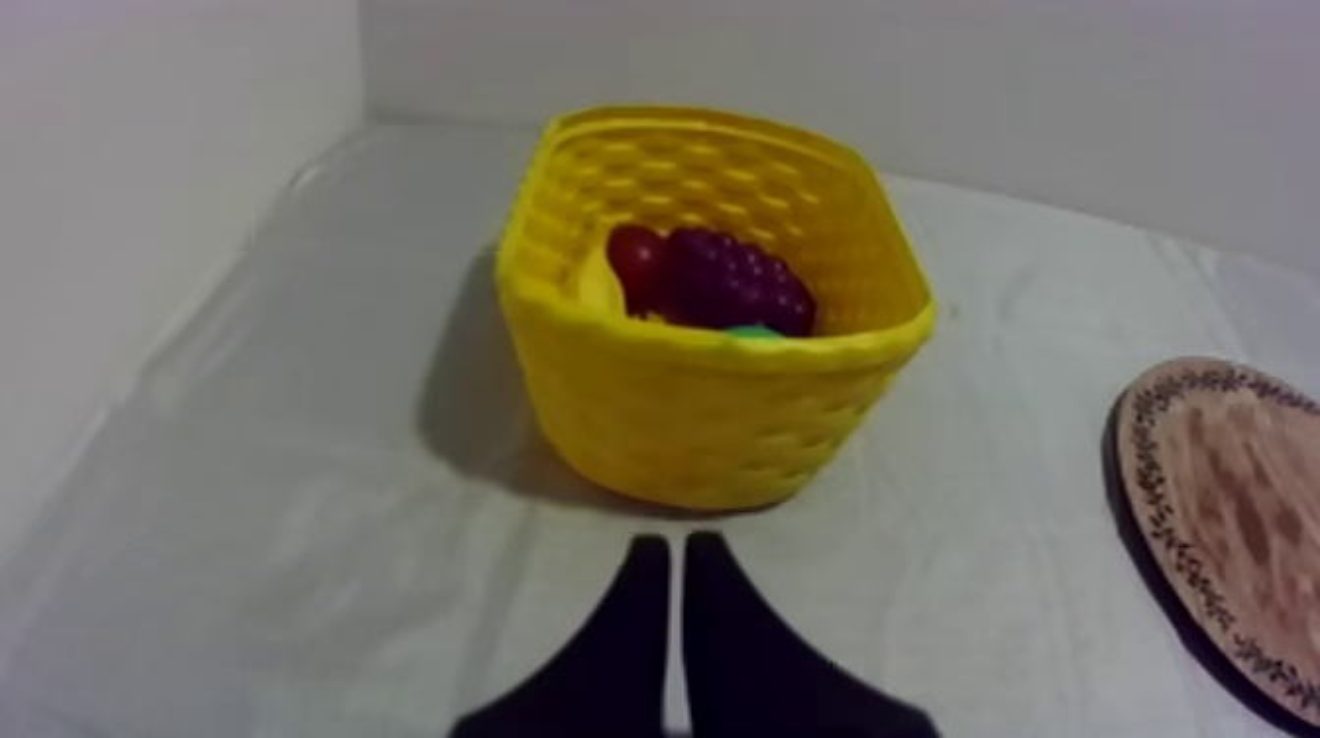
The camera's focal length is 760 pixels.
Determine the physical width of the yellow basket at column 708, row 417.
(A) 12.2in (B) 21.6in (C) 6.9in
C
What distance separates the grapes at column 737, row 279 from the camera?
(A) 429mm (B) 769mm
A
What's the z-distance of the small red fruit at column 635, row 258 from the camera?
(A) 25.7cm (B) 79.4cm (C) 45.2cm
C
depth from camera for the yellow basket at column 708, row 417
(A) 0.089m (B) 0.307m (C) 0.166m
B
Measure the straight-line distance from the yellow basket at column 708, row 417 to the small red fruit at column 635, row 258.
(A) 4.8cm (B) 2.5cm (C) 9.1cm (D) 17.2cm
D
